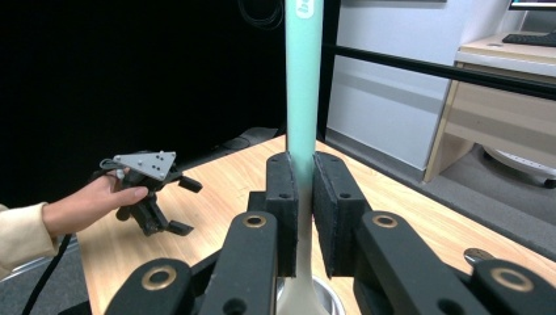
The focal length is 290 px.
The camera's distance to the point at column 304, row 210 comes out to 0.11 metres.
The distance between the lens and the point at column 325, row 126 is 1.92 metres.
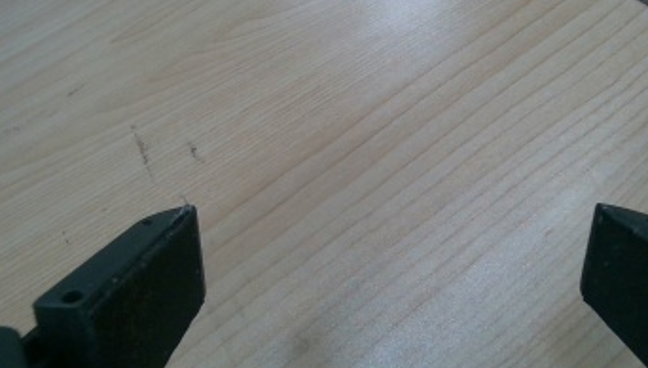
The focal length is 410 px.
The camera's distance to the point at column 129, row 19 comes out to 0.27 metres.
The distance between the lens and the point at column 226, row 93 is 0.21 metres.
